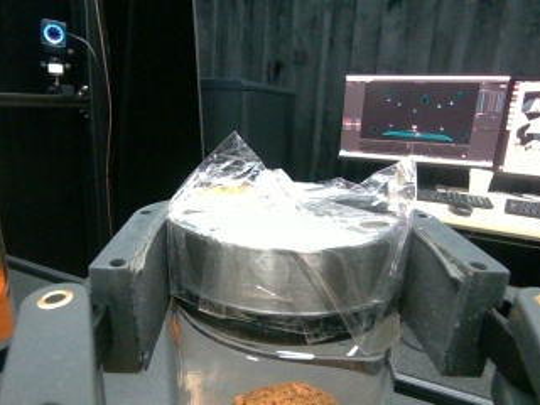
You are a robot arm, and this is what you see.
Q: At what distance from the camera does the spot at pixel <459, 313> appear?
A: 0.07 meters
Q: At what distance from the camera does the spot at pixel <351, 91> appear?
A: 1.76 meters
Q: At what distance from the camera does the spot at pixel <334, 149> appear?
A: 2.09 meters
